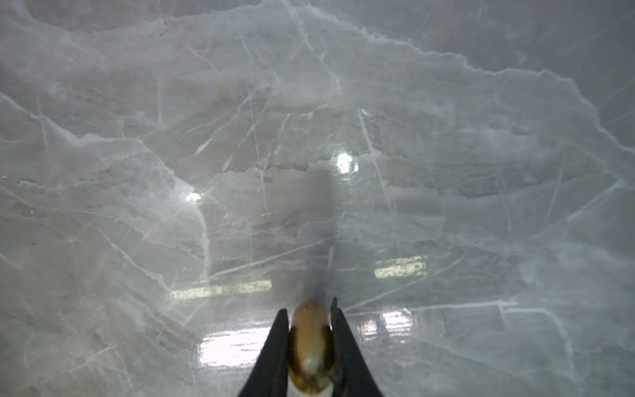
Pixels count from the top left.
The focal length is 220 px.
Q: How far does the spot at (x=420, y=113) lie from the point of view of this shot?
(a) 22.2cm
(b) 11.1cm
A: b
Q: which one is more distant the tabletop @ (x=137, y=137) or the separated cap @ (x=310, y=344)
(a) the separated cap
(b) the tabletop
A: b
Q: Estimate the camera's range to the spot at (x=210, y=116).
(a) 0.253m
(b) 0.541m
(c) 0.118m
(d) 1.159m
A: c
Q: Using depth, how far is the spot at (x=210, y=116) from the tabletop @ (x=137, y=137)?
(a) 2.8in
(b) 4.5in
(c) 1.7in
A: c
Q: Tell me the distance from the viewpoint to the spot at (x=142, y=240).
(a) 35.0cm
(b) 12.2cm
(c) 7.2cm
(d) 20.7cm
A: b
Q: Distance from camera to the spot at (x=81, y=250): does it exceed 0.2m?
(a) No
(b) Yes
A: a
